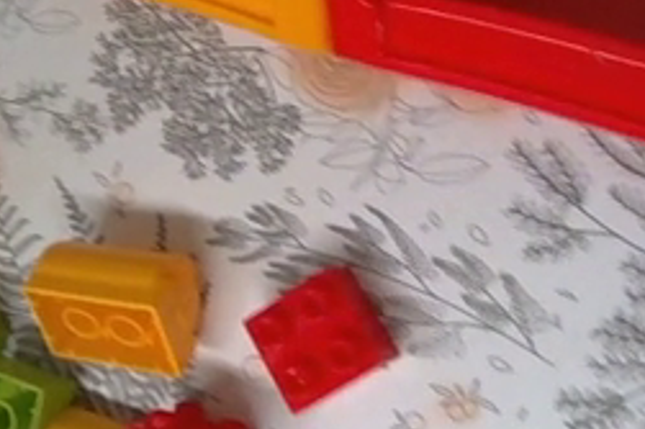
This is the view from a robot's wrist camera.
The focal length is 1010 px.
what length is the yellow lego near <116, 309>
[A] 0.054 m
[B] 0.023 m
[C] 0.035 m
[A]
Estimate the distance from the camera to the yellow lego near <116, 309>.
[A] 0.614 m
[B] 0.431 m
[C] 0.212 m
[D] 0.302 m
[D]
